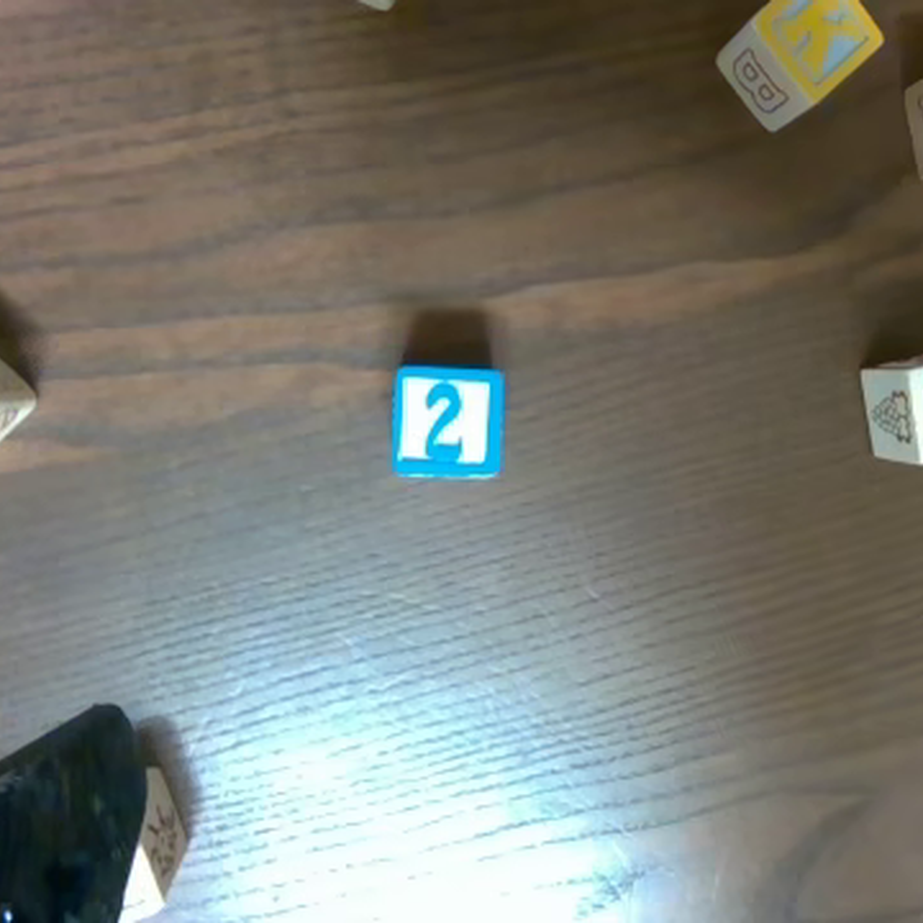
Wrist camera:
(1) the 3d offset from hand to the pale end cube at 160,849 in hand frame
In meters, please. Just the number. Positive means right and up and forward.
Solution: [-0.113, -0.135, +0.100]
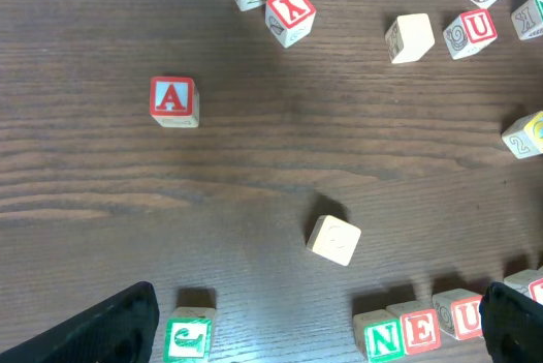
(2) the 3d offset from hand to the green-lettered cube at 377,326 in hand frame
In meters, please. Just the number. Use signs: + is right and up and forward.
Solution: [+0.046, -0.134, +0.107]
